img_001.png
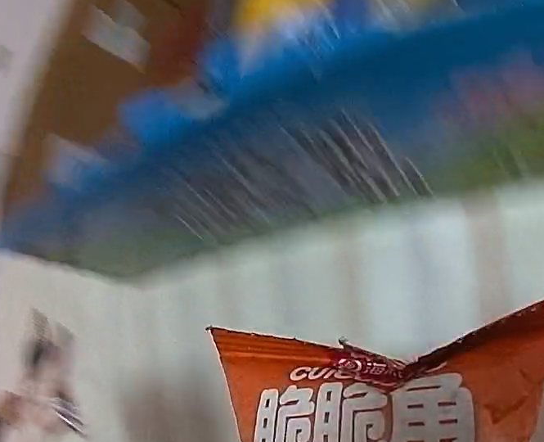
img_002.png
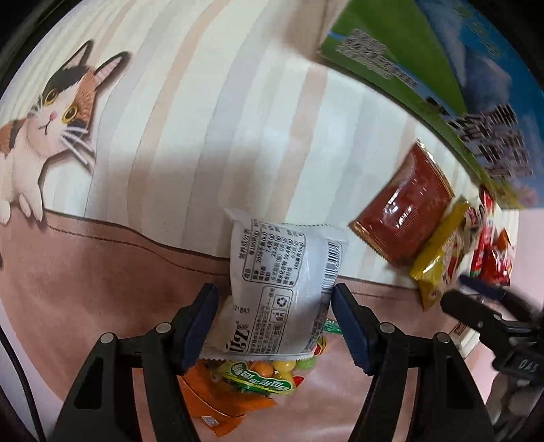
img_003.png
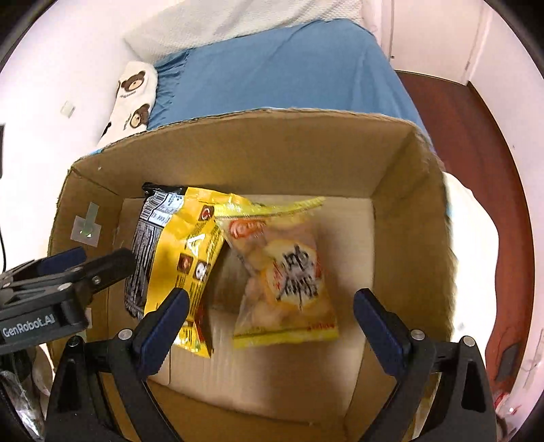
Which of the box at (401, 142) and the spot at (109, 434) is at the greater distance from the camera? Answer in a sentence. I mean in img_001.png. Out of the box at (401, 142) and the spot at (109, 434), the one further from the camera is the spot at (109, 434).
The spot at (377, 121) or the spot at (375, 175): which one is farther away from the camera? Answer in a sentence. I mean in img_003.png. Of the pair the spot at (377, 121) and the spot at (375, 175), the one farther out is the spot at (375, 175).
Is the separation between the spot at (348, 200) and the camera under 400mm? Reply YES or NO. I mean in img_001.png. YES
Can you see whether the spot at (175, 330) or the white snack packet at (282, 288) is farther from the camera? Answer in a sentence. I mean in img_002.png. Checking the spot at (175, 330) against the white snack packet at (282, 288), the farther from the camera turns out to be the white snack packet at (282, 288).
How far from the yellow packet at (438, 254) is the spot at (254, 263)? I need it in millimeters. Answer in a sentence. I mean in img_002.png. The distance of the spot at (254, 263) from the yellow packet at (438, 254) is about 141mm.
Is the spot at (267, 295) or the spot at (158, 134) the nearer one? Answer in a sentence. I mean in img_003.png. Comparing how far the spot at (267, 295) and the spot at (158, 134) are from the camera, the nearer is the spot at (158, 134).
